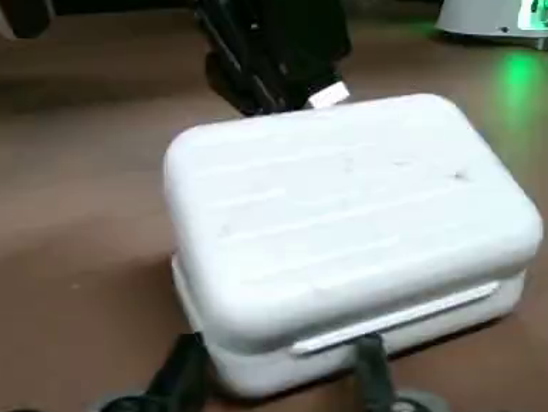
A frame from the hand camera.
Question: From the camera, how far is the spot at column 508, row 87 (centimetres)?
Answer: Depth: 46.6 cm.

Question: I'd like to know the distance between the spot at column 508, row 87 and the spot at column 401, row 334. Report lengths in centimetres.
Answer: I'd say 37.8 cm.

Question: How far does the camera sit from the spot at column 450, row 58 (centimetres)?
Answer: It's about 58.2 cm away.

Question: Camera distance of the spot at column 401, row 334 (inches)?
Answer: It's 6.3 in away.

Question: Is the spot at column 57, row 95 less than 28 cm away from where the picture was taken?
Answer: no

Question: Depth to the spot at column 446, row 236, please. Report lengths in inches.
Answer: Depth: 6.1 in.

